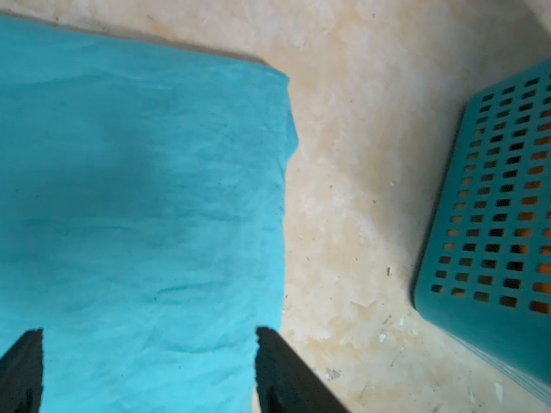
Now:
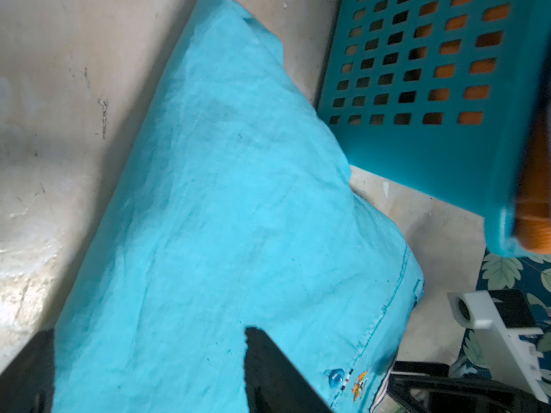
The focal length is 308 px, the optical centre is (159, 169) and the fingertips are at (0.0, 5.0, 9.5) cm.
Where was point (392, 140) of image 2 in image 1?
[498, 319]
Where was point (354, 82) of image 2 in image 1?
[457, 260]
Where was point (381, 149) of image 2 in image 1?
[485, 325]
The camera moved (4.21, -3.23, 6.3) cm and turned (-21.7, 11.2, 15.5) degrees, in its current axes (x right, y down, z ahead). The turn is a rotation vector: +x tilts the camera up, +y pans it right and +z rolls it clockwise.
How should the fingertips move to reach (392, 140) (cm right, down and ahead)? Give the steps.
Match in image 1: (498, 319)
Lens distortion: small, but non-square pixels can throw off triangulation
Depth by eye ~ 16.6 cm
Right of the camera = (x - centre x) * depth / focal length = (392 - 159) * 16.6 / 308 = 12.6 cm
Down from the camera = (y - centre y) * depth / focal length = (140 - 169) * 16.6 / 308 = -1.6 cm
From the fingertips = (right, down, depth) - fingertips = (12.6, -1.6, 16.6) - (0.0, 5.0, 9.5) = (12.6, -6.6, 7.1) cm
Would closing now pinch that exact spot? no
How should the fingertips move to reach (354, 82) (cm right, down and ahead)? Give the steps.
Match in image 1: (457, 260)
Lens distortion: small
Without the rotation = (457, 260) rotated by (21.7, -11.2, -15.5) degrees = (357, 74)
Shift in y = 74 - 82 = -8 px, too small to triangulate
Depth by eye ~ 18.9 cm
Right of the camera ~ 12.0 cm
Down from the camera ~ -5.0 cm
From the fingertips = (right, down, depth) - fingertips = (12.0, -5.0, 18.9) - (0.0, 5.0, 9.5) = (12.0, -10.0, 9.4) cm
Would closing now pinch that exact spot? no
